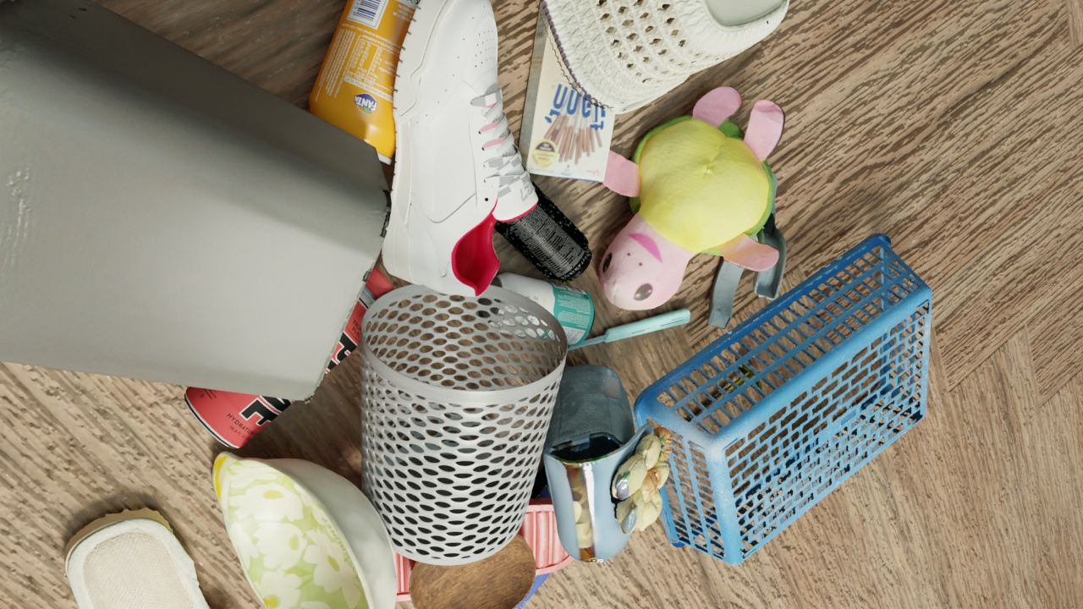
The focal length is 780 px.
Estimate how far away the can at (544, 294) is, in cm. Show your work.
Edges: (499, 273), (583, 340)
Actual size ≈ 9.9 cm
Apparent size = sqrt((583 - 499)^2 + (340 - 273)^2) = 107 px
Distance from the camera = focal length * actual size / apparent size = 780 * 9.9 / 107 = 72.2 cm
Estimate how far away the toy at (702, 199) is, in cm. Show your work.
Edges: (776, 104), (613, 304)
Actual size ≈ 24.4 cm
Apparent size = sqrt((776 - 613)^2 + (304 - 104)^2) = 258 px
Distance from the camera = focal length * actual size / apparent size = 780 * 24.4 / 258 = 73.8 cm
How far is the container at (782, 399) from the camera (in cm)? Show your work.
Edges: (660, 491), (932, 297)
Actual size ≈ 36.7 cm
Apparent size = sqrt((932 - 660)^2 + (491 - 297)^2) = 334 px
Distance from the camera = focal length * actual size / apparent size = 780 * 36.7 / 334 = 85.7 cm
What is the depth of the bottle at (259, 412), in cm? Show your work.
Edges: (194, 415), (393, 284)
Actual size ≈ 19.1 cm
Apparent size = sqrt((393 - 194)^2 + (415 - 284)^2) = 238 px
Distance from the camera = focal length * actual size / apparent size = 780 * 19.1 / 238 = 62.6 cm
